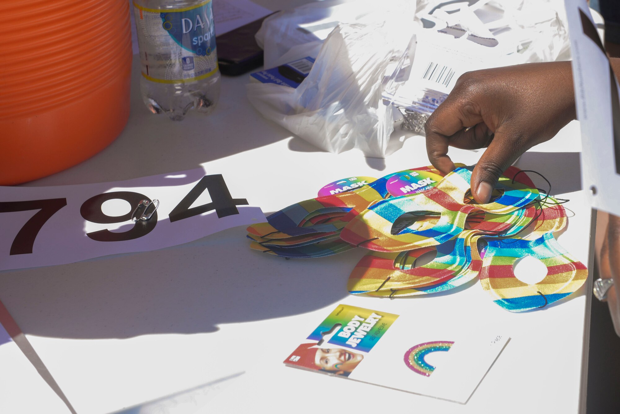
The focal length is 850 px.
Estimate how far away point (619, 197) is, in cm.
40.5
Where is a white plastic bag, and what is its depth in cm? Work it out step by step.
Position in the image: (339, 91)
Endpoints: (292, 131), (409, 33)
Span in the image = sqrt((409 - 292)^2 + (131 - 33)^2) = 153 px
True span: about 12.3 cm
Distance = focal length * true span / span in the image = 850 * 12.3 / 153 = 68.3 cm
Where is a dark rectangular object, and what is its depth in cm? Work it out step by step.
Position in the image: (239, 49)
Endpoints: (225, 74), (269, 14)
Span in the image = sqrt((269 - 225)^2 + (74 - 14)^2) = 74 px
True span: about 7.1 cm
Distance = focal length * true span / span in the image = 850 * 7.1 / 74 = 81.6 cm
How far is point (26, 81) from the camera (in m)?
0.592
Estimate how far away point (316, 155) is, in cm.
66.8
